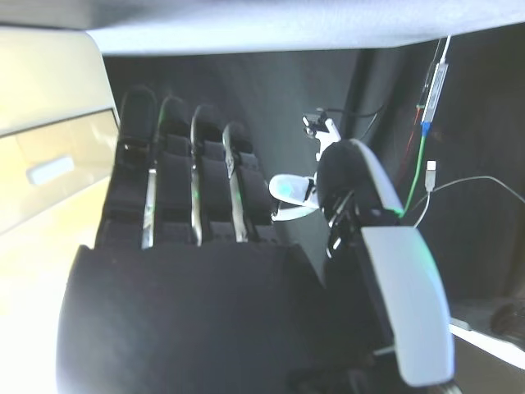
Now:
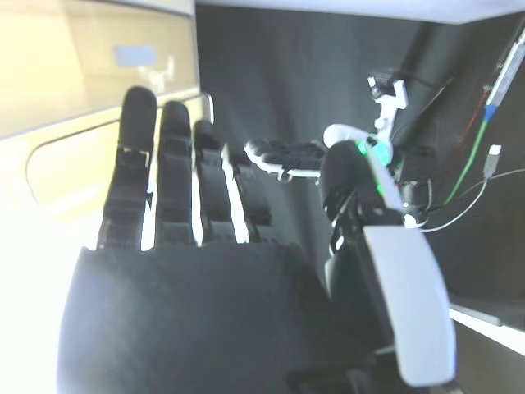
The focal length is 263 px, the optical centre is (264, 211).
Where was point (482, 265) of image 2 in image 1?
[464, 263]
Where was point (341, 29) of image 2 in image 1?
[288, 65]
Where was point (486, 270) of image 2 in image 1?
[469, 267]
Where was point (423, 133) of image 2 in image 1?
[382, 148]
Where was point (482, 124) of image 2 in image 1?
[421, 139]
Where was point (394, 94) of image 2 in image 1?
[327, 131]
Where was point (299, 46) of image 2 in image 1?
[252, 85]
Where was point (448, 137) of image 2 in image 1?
[405, 149]
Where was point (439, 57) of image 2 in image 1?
[382, 78]
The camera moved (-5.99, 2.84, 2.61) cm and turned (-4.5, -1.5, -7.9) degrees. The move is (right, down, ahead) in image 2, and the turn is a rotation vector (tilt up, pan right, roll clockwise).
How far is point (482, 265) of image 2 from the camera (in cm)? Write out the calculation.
Same point in image 1: (464, 263)
Lens distortion: too large to triangulate
Estimated depth: about 99.2 cm
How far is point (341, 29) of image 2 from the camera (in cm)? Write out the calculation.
Same point in image 1: (288, 65)
Lens distortion: too large to triangulate
Estimated depth: about 71.2 cm
